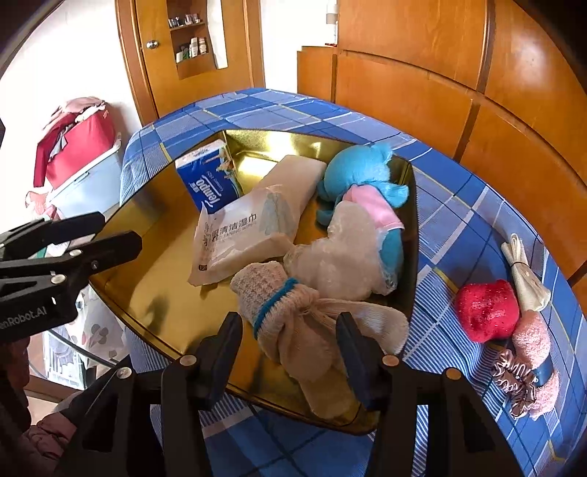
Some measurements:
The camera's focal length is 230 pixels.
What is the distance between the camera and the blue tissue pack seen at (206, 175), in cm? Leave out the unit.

19.8

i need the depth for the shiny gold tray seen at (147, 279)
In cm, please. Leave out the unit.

19.6

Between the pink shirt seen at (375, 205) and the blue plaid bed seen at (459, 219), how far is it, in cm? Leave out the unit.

15.6

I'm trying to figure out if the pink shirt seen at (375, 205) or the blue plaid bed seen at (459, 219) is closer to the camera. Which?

pink shirt

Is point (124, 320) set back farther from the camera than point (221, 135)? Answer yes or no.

No.

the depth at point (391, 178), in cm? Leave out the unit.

23.8

